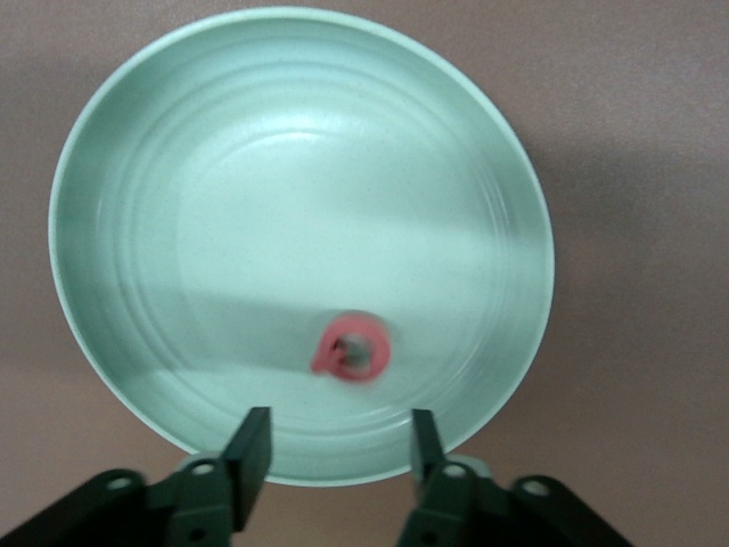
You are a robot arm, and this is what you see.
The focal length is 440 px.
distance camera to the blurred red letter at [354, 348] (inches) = 8.1
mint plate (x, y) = [137, 172]
